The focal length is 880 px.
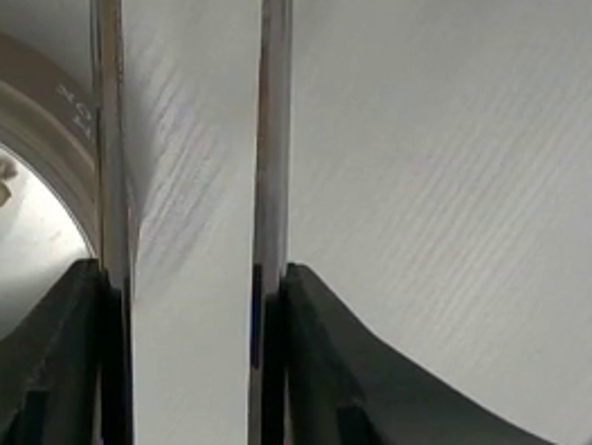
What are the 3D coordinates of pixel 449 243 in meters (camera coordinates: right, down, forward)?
(0.045, 0.006, 0.268)

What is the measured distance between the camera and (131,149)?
0.245 metres

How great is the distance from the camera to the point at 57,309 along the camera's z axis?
11.8cm

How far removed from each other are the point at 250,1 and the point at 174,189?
0.059 metres

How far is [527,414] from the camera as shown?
0.994 feet

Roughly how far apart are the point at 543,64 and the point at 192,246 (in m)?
0.111

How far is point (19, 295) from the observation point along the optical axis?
0.855 feet

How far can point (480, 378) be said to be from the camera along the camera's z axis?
0.965 feet

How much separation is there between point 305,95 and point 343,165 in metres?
0.024

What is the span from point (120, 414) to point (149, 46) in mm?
131

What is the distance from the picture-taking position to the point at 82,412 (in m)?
0.087

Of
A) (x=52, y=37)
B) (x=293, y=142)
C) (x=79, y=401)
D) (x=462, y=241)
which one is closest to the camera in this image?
(x=79, y=401)

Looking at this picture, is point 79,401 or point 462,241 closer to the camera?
point 79,401

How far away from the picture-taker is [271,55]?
0.232 metres

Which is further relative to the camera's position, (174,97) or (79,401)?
(174,97)

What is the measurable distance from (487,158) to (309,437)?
18.6 cm

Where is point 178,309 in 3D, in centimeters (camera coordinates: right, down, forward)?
(-3.6, 2.6, 27.2)

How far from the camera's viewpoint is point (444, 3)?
232 mm

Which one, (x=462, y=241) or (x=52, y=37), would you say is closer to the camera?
(x=52, y=37)

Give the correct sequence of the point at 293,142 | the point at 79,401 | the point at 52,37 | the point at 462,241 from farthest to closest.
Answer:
1. the point at 462,241
2. the point at 293,142
3. the point at 52,37
4. the point at 79,401

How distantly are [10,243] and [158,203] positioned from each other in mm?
45

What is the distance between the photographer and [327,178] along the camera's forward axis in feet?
0.834

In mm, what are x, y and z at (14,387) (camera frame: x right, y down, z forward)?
(-29, 17, 90)
